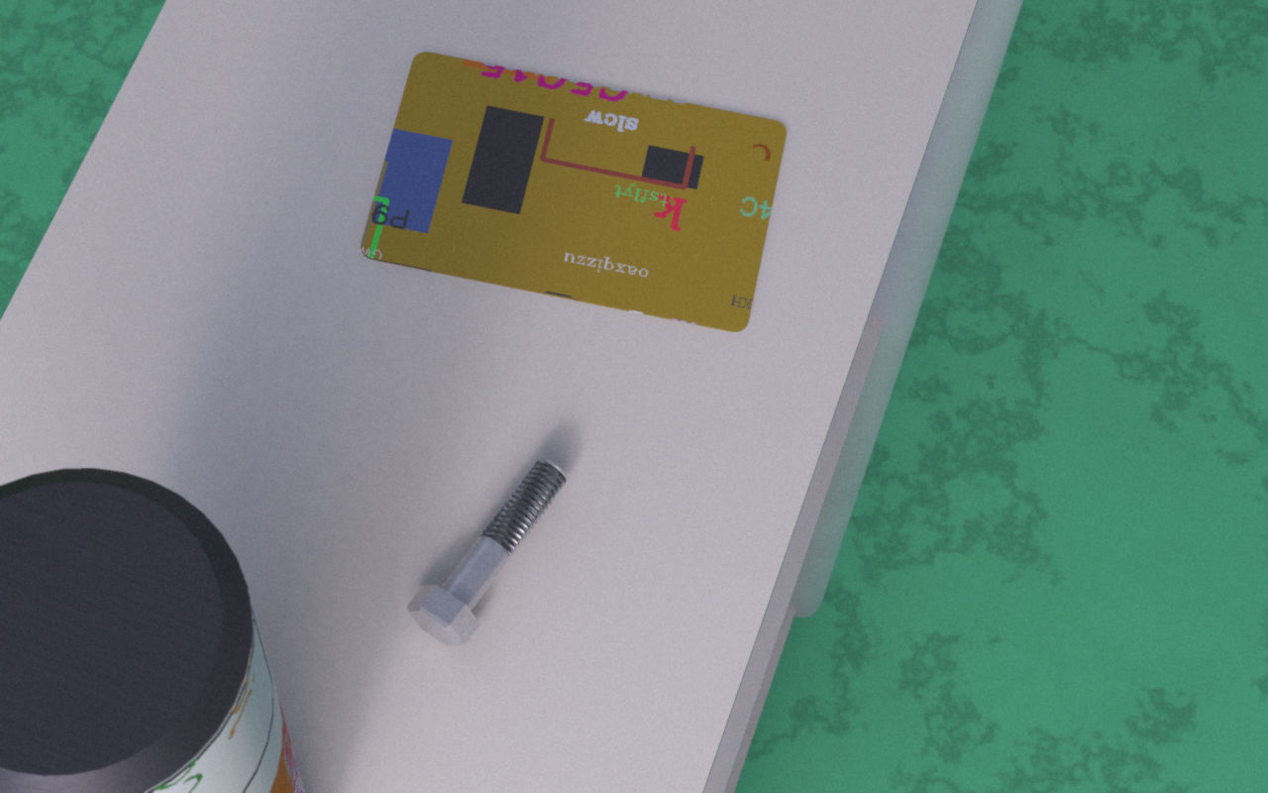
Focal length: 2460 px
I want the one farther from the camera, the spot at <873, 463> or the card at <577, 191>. The spot at <873, 463> is more distant.
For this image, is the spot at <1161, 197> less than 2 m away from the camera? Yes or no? Yes
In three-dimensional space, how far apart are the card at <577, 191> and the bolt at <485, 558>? I get 0.092 m.
